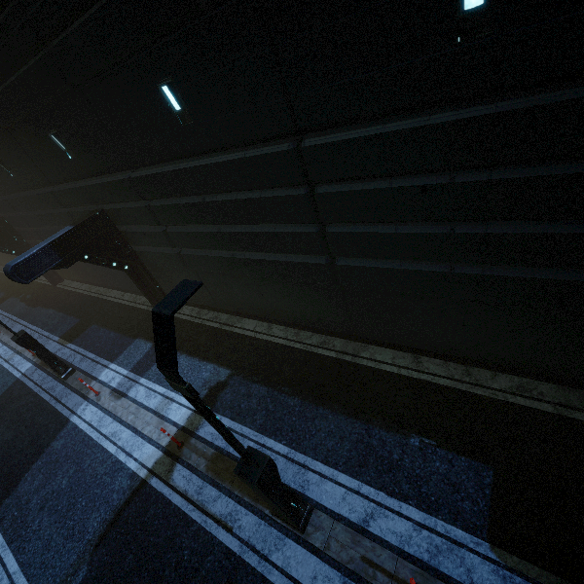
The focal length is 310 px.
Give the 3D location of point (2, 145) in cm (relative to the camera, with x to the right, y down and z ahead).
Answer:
(-1166, -591, 1233)

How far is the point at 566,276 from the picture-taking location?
205 inches

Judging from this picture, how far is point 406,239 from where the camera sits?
6.15m

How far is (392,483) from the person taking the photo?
6477 millimetres

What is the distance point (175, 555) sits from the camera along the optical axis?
672cm

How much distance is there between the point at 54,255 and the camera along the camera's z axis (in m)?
10.3

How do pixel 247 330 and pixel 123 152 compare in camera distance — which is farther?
pixel 247 330

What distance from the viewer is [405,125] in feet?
15.8

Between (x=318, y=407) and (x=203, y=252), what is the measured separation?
5.96 m

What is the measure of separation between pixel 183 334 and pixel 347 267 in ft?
25.9

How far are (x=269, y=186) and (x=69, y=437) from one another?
1033 cm

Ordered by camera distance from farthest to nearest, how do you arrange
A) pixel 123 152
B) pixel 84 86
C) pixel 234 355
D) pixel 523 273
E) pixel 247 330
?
pixel 247 330
pixel 234 355
pixel 123 152
pixel 84 86
pixel 523 273

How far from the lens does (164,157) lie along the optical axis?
8.21 m

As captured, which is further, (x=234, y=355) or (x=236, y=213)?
(x=234, y=355)

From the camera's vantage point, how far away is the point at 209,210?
8.47 meters

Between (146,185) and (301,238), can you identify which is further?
(146,185)

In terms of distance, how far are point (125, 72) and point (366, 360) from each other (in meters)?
9.26

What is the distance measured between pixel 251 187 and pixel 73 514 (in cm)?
953

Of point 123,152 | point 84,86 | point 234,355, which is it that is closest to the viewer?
point 84,86

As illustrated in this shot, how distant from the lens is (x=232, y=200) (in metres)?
7.76

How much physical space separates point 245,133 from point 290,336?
249 inches

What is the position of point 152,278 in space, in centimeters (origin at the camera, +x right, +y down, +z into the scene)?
(-597, -57, 1324)

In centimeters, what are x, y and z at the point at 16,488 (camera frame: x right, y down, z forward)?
(-826, 586, 933)
